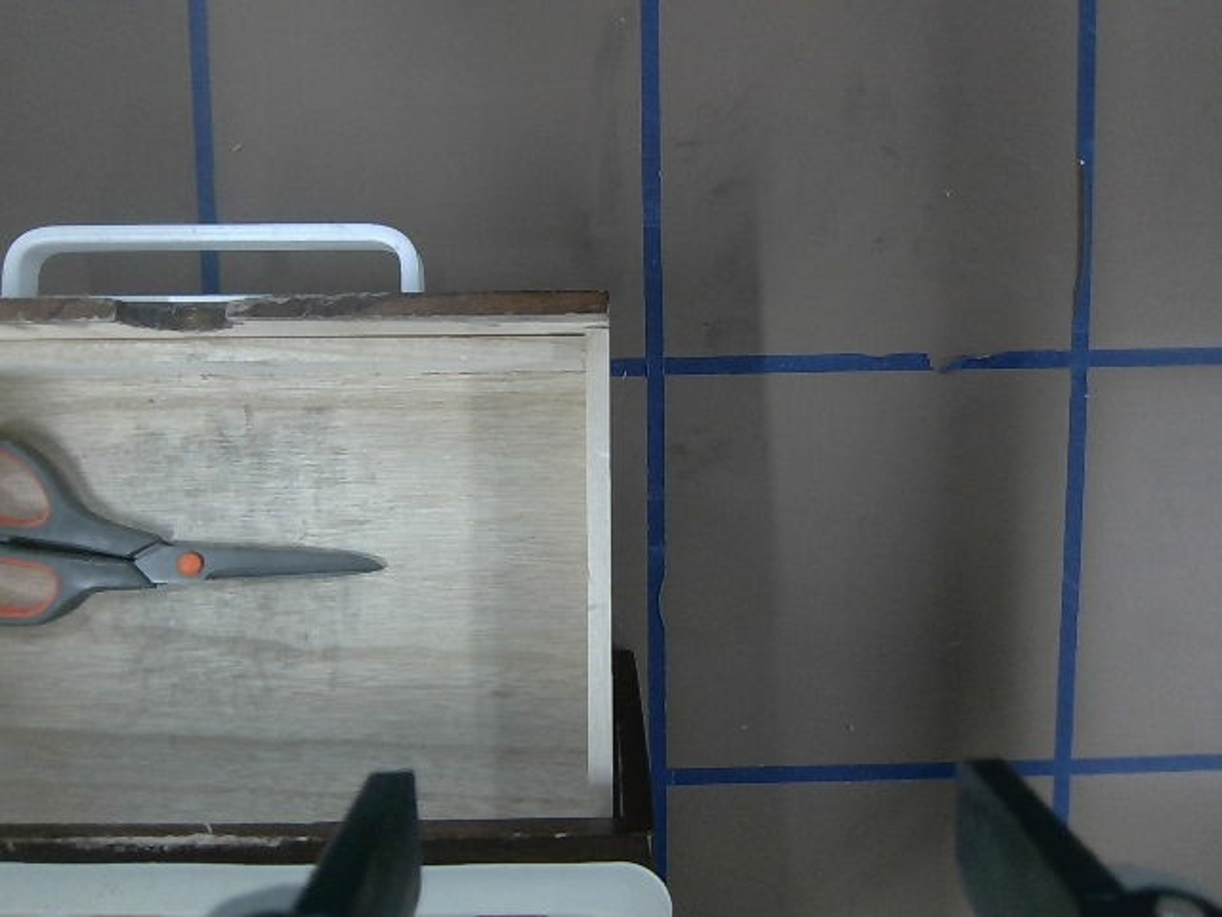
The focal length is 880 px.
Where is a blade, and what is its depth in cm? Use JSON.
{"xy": [184, 562], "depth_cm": 37.9}
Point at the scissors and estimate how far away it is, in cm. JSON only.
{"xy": [62, 553], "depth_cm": 37.7}
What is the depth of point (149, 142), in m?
0.480
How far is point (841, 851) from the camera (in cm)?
52.2
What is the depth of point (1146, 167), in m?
0.488
